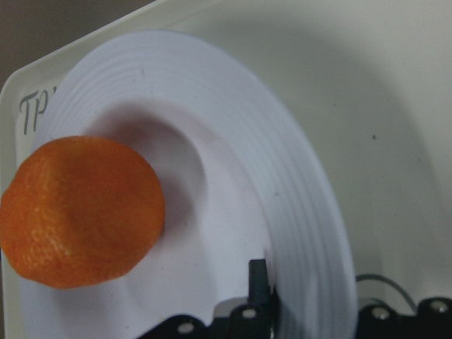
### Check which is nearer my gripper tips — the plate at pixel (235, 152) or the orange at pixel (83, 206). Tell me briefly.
The plate.

